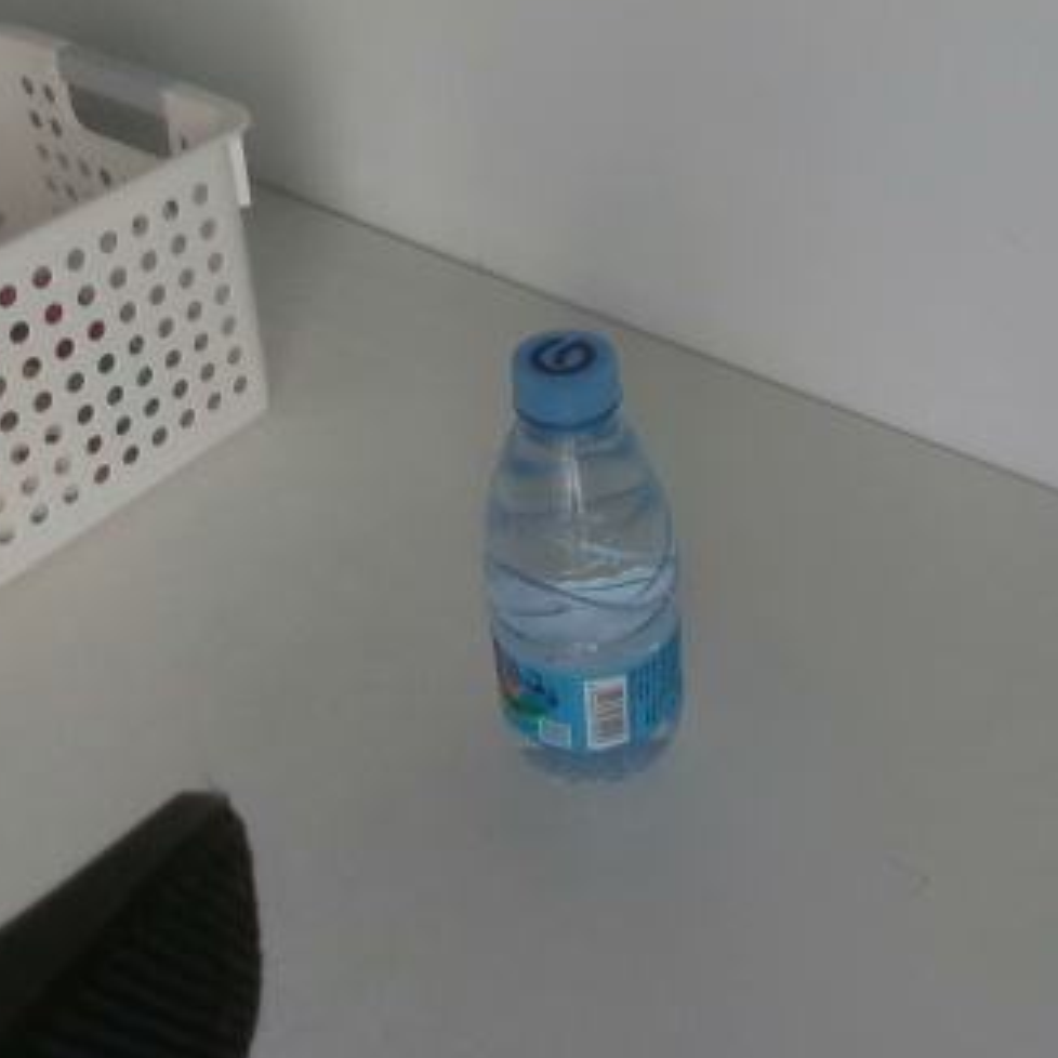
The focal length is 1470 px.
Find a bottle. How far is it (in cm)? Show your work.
Location: (582, 563)
Endpoints: (487, 560), (675, 549)
Size in pixels = √((675 - 487)² + (560 - 549)²) = 188 px
Physical size ≈ 5.9 cm
Distance from the camera = focal length · physical size / size in pixels = 1470 · 5.9 / 188 = 46.1 cm
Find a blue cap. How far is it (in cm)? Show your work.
Location: (569, 384)
Endpoints: (514, 379), (618, 379)
Size in pixels = 618 - 514 = 104 px
Physical size ≈ 3.0 cm
Distance from the camera = focal length · physical size / size in pixels = 1470 · 3.0 / 104 = 42.4 cm
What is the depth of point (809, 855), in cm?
48.5
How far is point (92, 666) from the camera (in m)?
0.562
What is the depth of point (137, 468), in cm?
63.1
